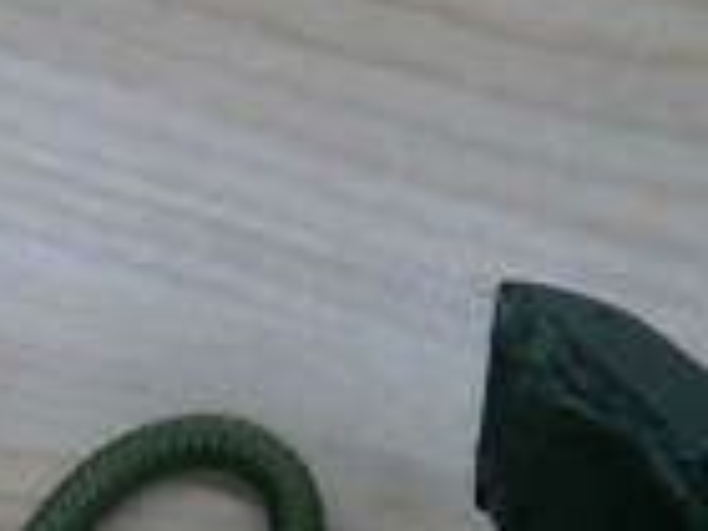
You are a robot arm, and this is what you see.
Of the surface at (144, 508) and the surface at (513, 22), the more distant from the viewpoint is the surface at (513, 22).
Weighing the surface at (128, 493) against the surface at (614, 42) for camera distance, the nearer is the surface at (128, 493).
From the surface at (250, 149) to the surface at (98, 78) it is 0.024 meters.
